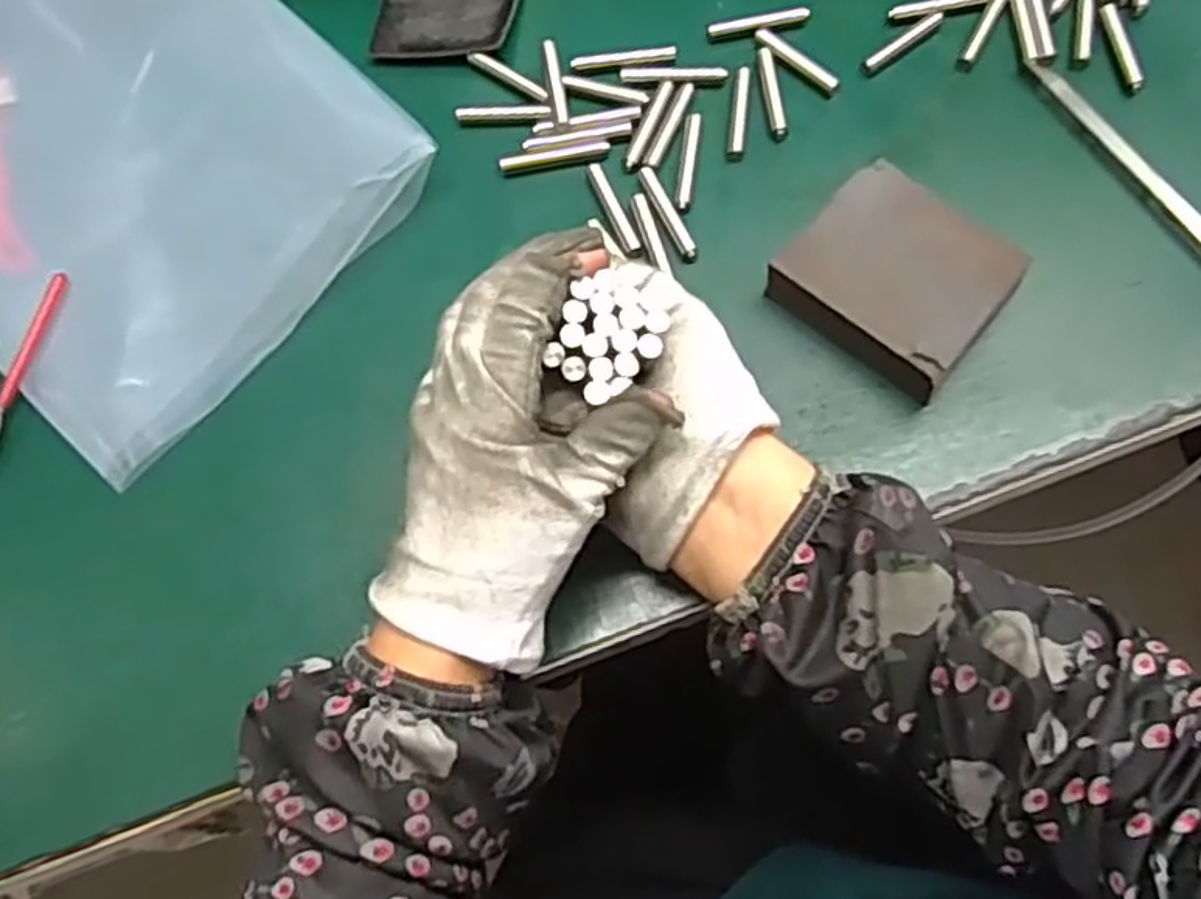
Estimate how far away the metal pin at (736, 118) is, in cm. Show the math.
Opposite edges: (743, 65), (733, 160)
Real size ≈ 4.3 cm
Size in pixels = √((743 − 733)² + (160 − 65)²) = 96 px
Focal length ≈ 970 px
Distance = focal length × real size / size in pixels = 970 × 4.3 / 96 = 43.4 cm
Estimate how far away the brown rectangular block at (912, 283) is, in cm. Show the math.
Opposite edges: (815, 217), (983, 333)
Real size ≈ 8.2 cm
Size in pixels = √((983 − 815)² + (333 − 217)²) = 204 px
Distance = focal length × real size / size in pixels = 970 × 8.2 / 204 = 39.0 cm
